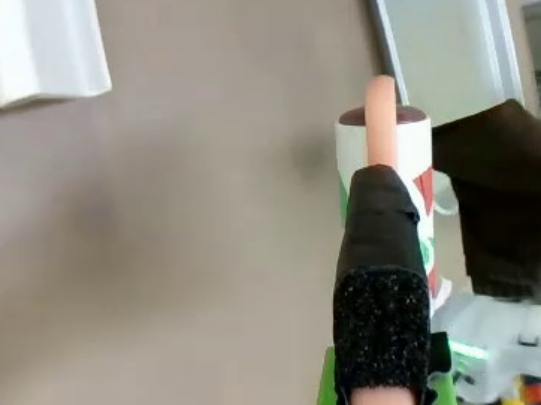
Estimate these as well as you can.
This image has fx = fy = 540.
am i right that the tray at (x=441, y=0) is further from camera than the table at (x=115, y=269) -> yes
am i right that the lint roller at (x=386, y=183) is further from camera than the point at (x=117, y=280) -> no
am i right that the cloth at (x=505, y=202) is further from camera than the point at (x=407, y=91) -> no
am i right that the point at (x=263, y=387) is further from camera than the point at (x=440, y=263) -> no
